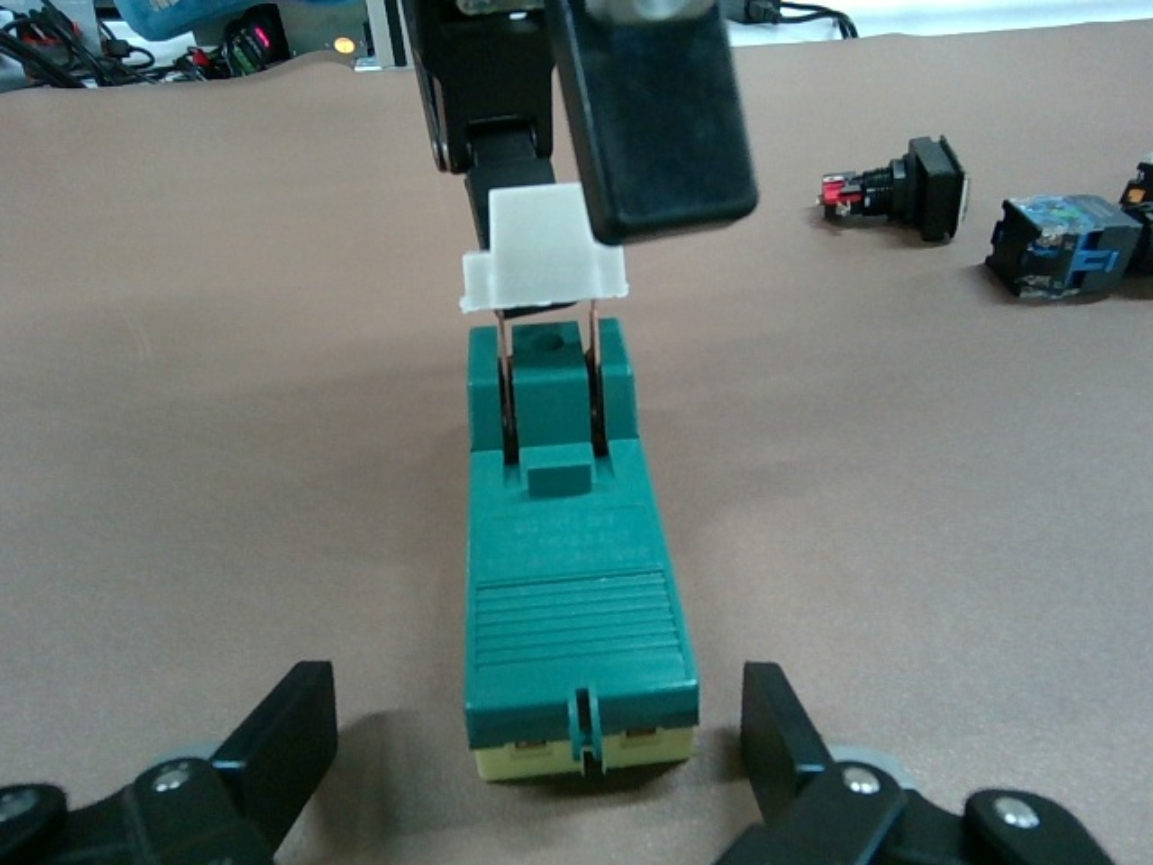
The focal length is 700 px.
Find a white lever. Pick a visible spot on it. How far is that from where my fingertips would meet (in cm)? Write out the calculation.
Where the fingertips would meet: at (538, 704), depth ≈ 16.4 cm
White lever: at (539, 253), depth ≈ 16.4 cm
Forward = object depth - fingertip depth = 16.4 - 16.4 = 0.0 cm
Right of the fingertips ≈ 0.0 cm
Down from the fingertips ≈ -10.6 cm
Straight-line distance = sqrt(forward^2 + right^2 + down^2) = sqrt(0.0^2 + 0.0^2 + (-10.6)^2) = 10.6 cm
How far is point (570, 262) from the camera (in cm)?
16.4
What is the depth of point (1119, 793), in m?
0.139
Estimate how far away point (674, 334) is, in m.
0.274
